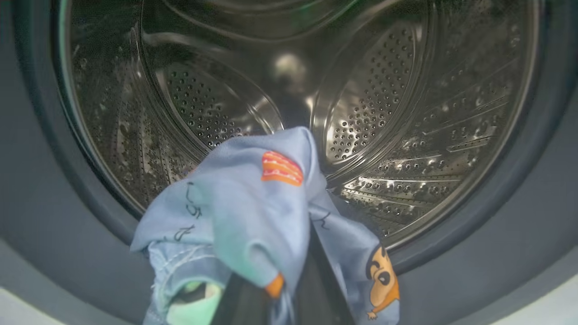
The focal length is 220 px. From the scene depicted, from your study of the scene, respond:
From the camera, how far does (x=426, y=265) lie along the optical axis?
16.4 centimetres

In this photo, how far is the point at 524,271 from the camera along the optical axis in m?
0.108

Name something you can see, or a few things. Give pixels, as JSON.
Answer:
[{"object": "blue garment", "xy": [243, 202]}, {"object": "steel drum", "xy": [384, 113]}]

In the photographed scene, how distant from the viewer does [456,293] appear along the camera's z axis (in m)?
0.135

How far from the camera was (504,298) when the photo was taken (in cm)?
11.4

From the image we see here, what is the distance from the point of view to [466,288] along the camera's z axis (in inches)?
5.22
